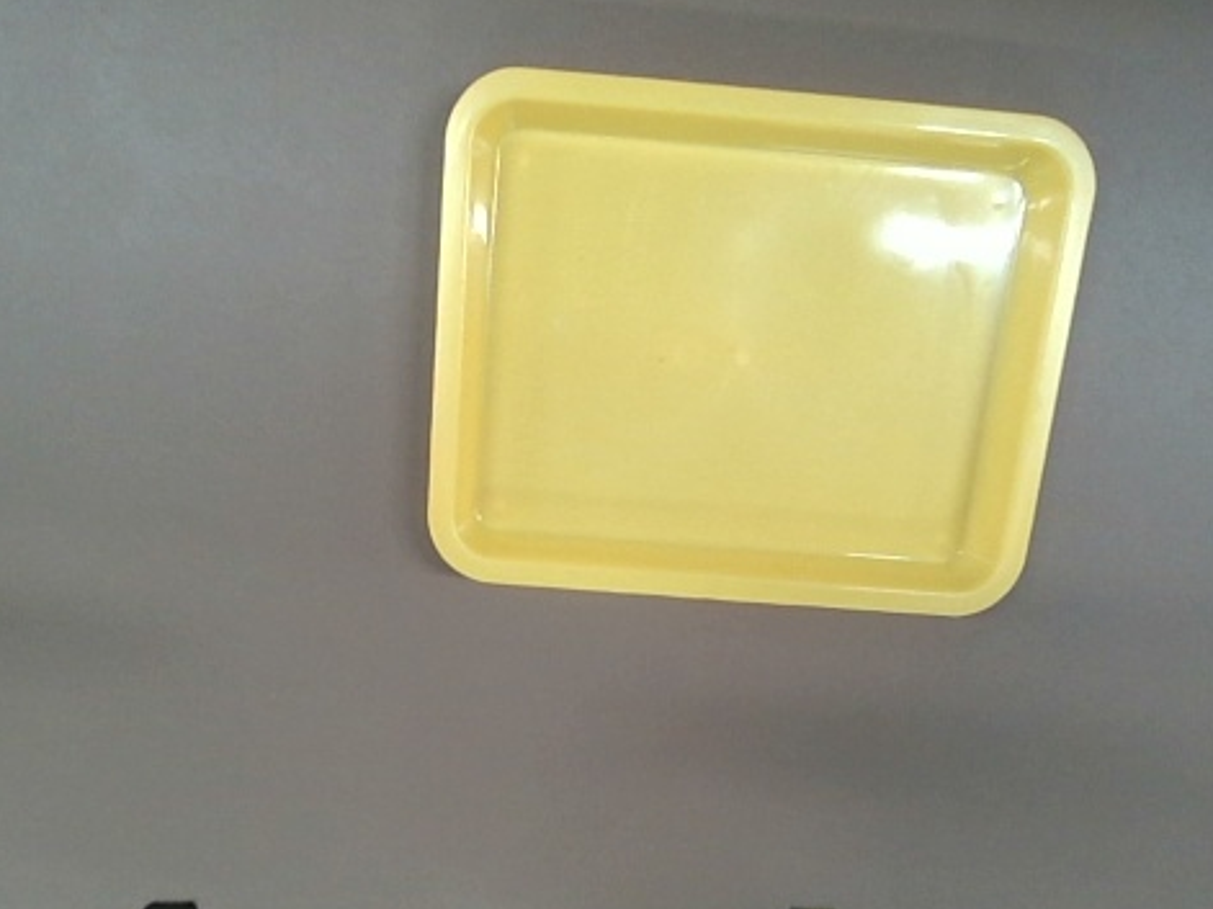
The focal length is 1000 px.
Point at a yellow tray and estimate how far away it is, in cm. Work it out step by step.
Pixel: (758, 330)
Edges: (436, 320), (1062, 370)
Size in pixels = √((1062 − 436)² + (370 − 320)²) = 628 px
Actual size ≈ 33.8 cm
Distance from the camera = focal length × actual size / size in pixels = 1000 × 33.8 / 628 = 53.8 cm
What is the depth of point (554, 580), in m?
0.56
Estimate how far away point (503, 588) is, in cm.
58.3
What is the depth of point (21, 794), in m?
0.61
